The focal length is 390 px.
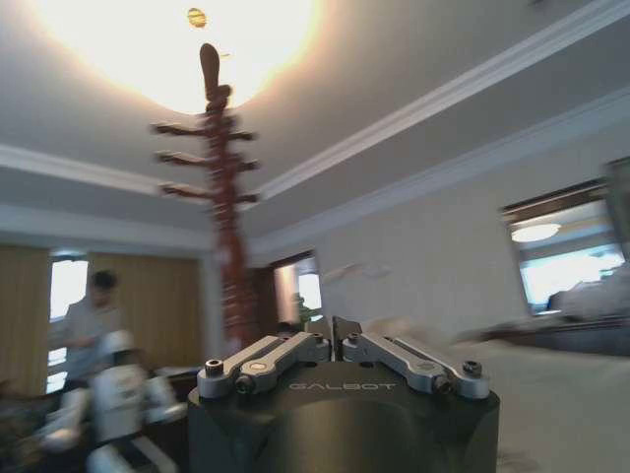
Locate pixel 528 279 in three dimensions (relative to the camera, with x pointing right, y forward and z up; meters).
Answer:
(1.741, 3.057, -0.321)

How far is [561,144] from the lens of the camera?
117.54 inches

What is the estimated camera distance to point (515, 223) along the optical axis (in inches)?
122.86

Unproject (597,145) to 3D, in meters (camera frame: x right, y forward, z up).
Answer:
(2.136, 2.838, 0.701)

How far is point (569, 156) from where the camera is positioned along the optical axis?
2.948 metres

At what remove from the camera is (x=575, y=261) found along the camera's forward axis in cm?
292.8

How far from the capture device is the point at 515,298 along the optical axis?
310.3cm

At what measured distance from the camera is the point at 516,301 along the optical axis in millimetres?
3095

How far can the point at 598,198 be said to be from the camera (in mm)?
2800

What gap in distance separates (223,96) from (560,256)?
9.907 feet

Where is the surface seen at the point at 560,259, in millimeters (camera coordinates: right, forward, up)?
(1945, 2967, -158)

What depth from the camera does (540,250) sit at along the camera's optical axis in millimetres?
3018

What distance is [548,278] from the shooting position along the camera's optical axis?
2.993 m
